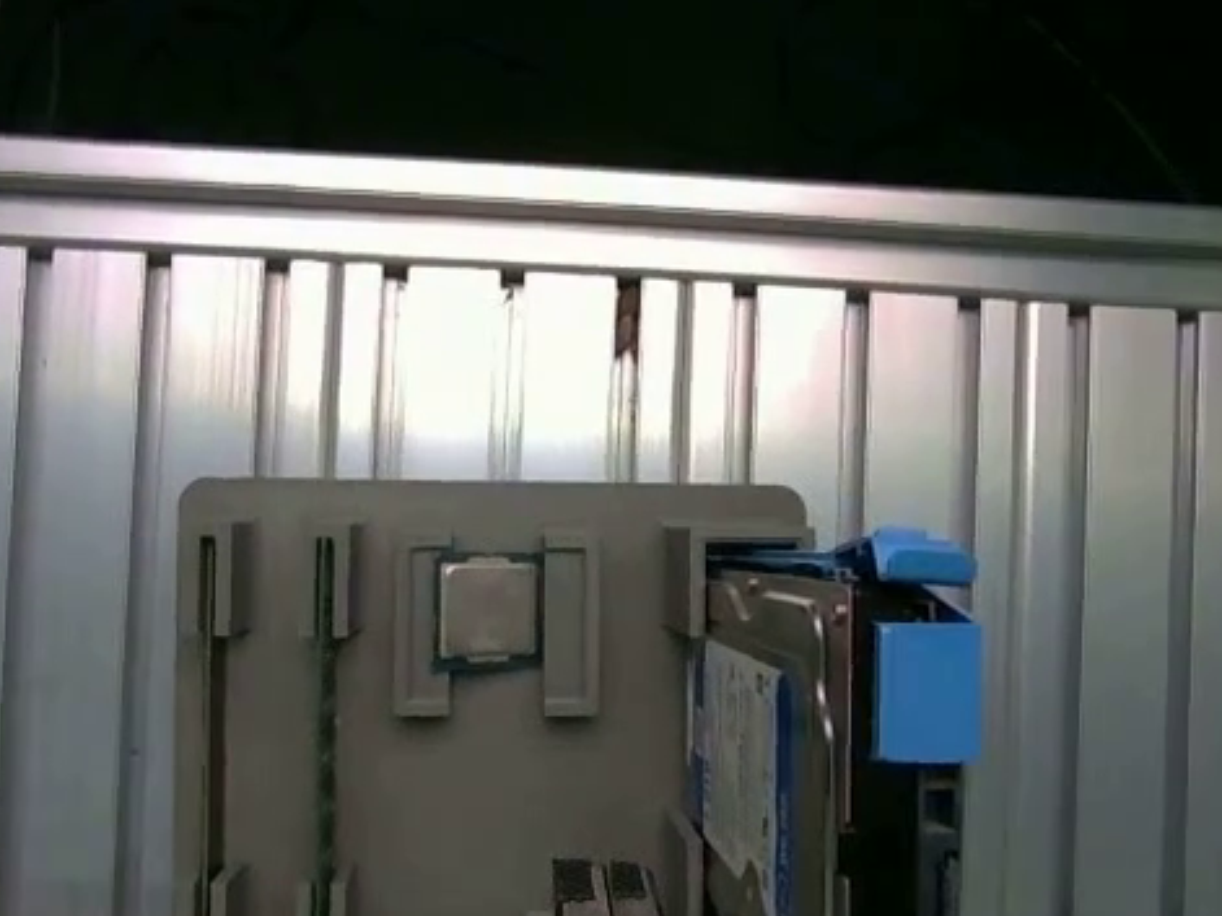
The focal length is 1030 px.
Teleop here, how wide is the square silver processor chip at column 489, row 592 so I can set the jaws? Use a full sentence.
The real-world width of the square silver processor chip at column 489, row 592 is close to 0.031 metres.
